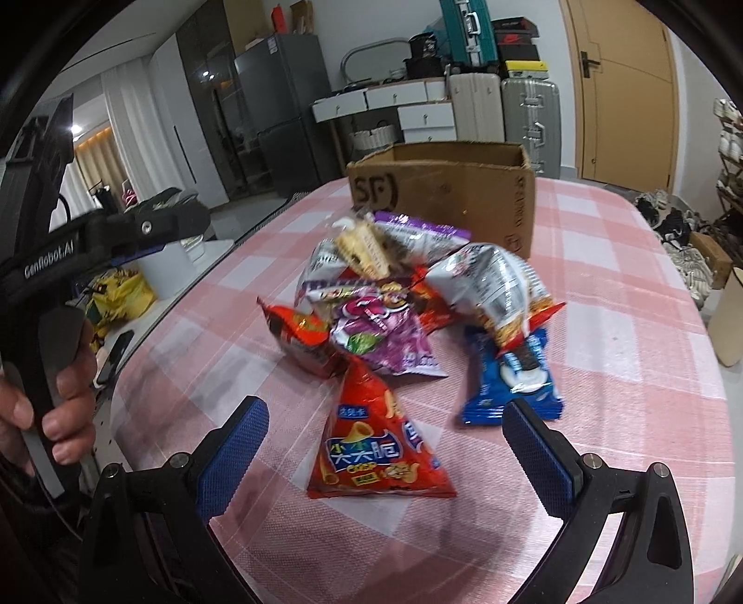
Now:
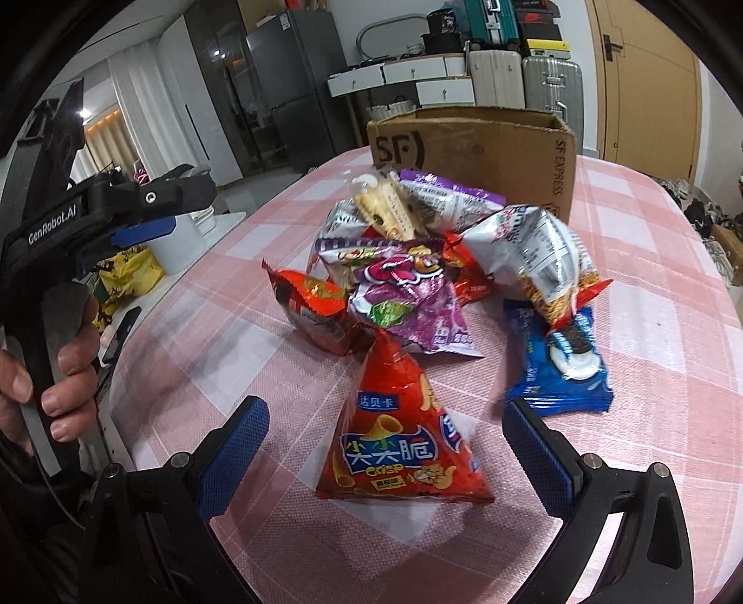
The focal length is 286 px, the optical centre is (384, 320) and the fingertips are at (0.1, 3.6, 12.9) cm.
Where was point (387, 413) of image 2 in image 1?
[360, 420]
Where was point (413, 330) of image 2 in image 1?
[384, 356]
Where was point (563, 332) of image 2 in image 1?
[514, 353]
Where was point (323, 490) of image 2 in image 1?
[313, 490]
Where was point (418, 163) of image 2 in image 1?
[393, 202]
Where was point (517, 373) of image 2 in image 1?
[473, 389]
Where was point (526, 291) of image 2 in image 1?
[480, 319]
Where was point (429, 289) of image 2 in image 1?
[397, 322]
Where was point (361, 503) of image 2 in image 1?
[345, 500]
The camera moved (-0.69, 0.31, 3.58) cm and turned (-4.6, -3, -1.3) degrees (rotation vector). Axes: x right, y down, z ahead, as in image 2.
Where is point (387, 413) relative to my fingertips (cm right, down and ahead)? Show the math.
In image 1: (360, 420)
Lens distortion: too large to triangulate
Depth by eye ~ 10.9 cm
Right of the camera ~ 0.1 cm
Down from the camera ~ 3.7 cm
Offset = (right, down, depth) - fingertips = (0.1, 3.7, 10.9) - (0.1, 3.6, 12.9) = (0.0, 0.1, -2.0) cm
Would closing now pinch that exact spot? yes
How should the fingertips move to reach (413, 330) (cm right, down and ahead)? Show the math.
In image 1: (384, 356)
Lens distortion: small
Corrected for the turn = (384, 356) rotated by (4.6, 3, 1.3) degrees = (398, 333)
Parallax in x = 398 - 413 = -15 px
Pixels from centre = 398 - 384 = 14 px
Depth = (focal length * move right - pixels from centre * move ahead) / parallax = (286 * (-0.69) - 14 * 3.58) / (-15) = (-197.34 - 50.12) / (-15) = -247.46 / (-15) = 16.5 cm
Right of the camera = (x - centre x) * depth / focal length = (413 - 384) * 16.5 / 286 = 1.7 cm
Down from the camera = (y - centre y) * depth / focal length = (330 - 320) * 16.5 / 286 = 0.6 cm
Offset = (right, down, depth) - fingertips = (1.7, 0.6, 16.5) - (0.1, 3.6, 12.9) = (1.6, -3.0, 3.6) cm
Would closing now pinch that exact spot? no
